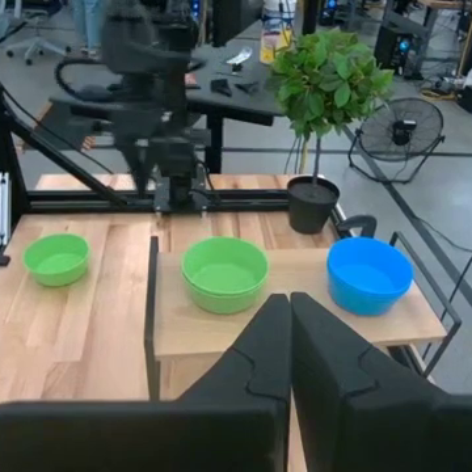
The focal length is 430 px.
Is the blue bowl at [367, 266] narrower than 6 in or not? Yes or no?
yes

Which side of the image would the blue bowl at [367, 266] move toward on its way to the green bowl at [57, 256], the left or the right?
left

